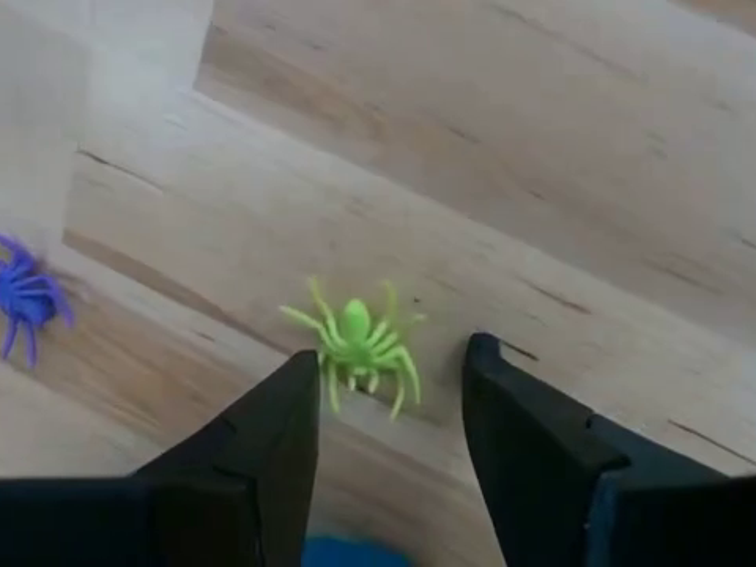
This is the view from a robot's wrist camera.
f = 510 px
If you kept only the pixel columns with index below width / 2, would the purple spider at (x=10, y=290) still be visible?
(A) yes
(B) no

(A)

If a scanner moves across this frame right to left, which of the green spider at (x=358, y=342) or the purple spider at (x=10, y=290) gets scanned earlier?
(A) the green spider
(B) the purple spider

(A)

